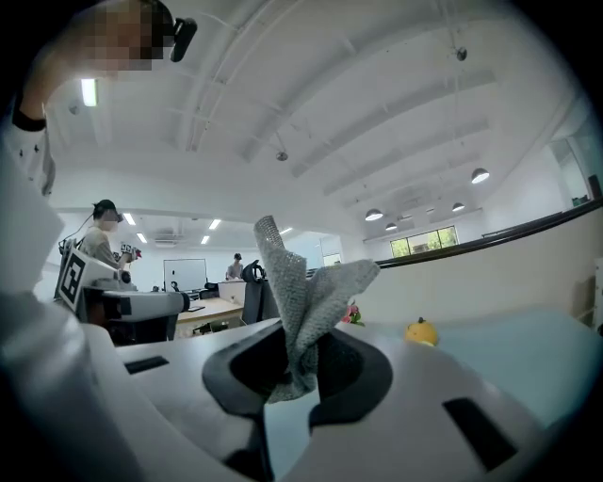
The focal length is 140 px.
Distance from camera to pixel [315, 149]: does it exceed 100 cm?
Yes
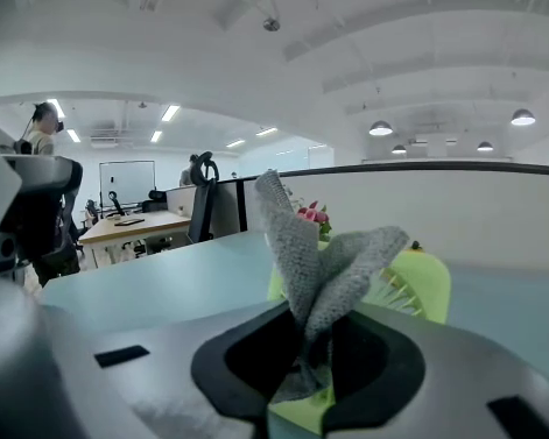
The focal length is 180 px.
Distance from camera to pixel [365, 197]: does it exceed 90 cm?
No
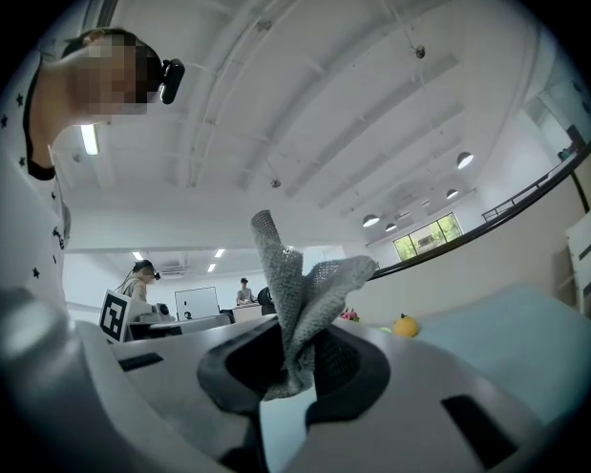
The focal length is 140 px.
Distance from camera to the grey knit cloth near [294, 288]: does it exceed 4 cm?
Yes
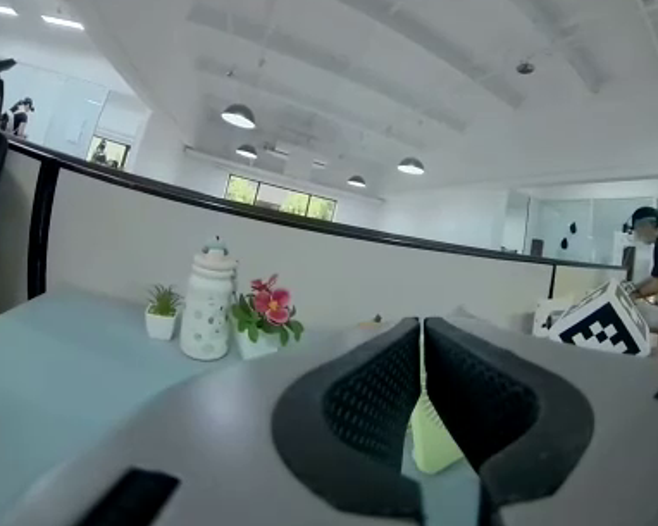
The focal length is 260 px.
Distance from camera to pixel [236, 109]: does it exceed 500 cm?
No
